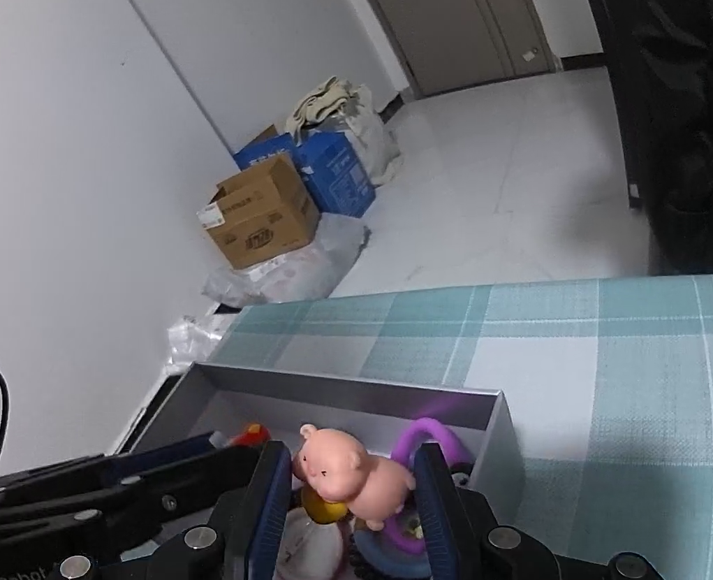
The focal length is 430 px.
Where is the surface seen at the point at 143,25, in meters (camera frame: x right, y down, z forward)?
(-0.641, -0.838, 1.026)

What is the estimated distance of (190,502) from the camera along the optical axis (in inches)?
4.65

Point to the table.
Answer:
(658, 382)

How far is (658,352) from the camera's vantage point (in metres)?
0.176

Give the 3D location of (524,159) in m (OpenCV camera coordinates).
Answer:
(0.544, -0.437, 1.292)

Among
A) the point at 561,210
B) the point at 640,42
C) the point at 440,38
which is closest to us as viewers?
the point at 640,42

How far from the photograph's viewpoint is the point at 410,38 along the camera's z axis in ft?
6.970

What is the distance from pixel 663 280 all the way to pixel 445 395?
0.543 ft

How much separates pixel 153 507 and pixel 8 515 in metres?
0.049

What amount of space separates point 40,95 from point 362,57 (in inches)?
66.54

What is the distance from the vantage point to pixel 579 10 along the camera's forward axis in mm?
1614

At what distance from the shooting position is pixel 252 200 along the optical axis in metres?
1.090

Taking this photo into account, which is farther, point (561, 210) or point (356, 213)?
point (356, 213)

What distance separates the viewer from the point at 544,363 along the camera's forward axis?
0.207 metres

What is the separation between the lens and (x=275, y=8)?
1.527 metres

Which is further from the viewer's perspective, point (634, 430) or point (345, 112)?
point (345, 112)

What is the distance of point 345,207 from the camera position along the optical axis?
1.354 metres

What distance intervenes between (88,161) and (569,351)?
3.731ft

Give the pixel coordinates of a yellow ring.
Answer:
[324,510]
